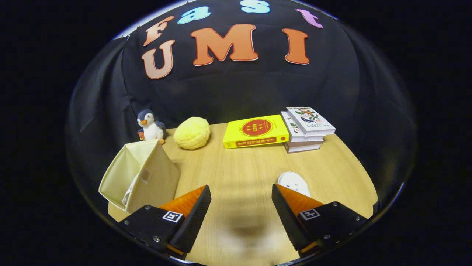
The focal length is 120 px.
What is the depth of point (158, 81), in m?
0.611
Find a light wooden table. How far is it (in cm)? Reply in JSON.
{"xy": [239, 166], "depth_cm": 41.6}
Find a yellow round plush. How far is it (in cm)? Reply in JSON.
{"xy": [192, 133], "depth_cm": 46.5}
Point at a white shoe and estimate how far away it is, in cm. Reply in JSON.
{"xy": [293, 183], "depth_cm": 27.7}
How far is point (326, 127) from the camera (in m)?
0.415
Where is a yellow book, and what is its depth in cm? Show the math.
Position in the image: (255, 131)
Edge pixels: (224, 135), (286, 127)
Apparent span = √((286 - 224)² + (135 - 127)²) = 63 px
Real span ≈ 26.7 cm
Depth = focal length · real span / apparent span = 120 · 26.7 / 63 = 50.9 cm
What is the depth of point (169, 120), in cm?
82.5
